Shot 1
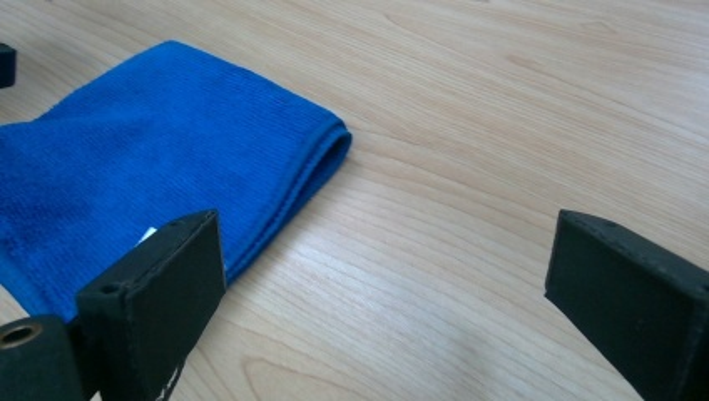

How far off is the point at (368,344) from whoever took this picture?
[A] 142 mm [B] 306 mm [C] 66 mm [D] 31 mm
A
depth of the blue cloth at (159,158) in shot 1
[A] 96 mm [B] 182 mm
B
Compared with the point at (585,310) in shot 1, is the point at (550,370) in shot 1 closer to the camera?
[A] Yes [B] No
B
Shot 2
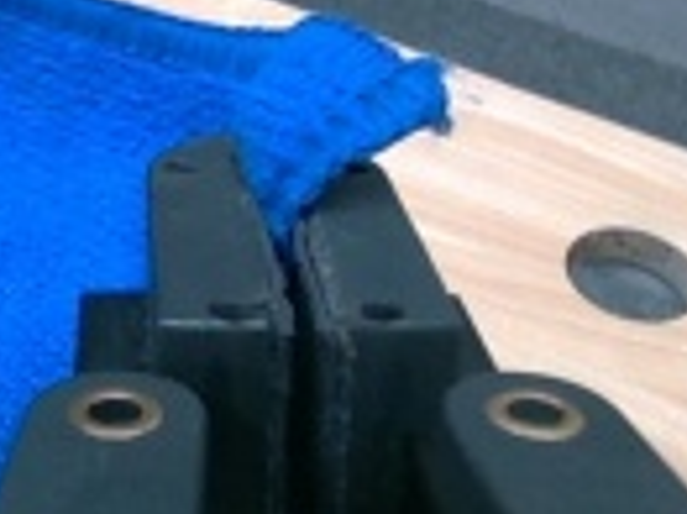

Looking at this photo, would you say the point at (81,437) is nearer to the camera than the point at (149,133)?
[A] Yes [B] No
A
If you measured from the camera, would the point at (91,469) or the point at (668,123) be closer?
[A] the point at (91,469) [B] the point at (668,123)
A
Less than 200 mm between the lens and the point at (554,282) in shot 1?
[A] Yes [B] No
A
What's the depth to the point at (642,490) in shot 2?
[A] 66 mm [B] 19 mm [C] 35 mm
A
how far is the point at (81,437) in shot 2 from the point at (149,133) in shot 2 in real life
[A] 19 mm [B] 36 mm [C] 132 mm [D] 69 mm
D
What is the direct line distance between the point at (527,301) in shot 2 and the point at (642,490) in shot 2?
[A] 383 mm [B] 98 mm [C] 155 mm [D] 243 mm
A
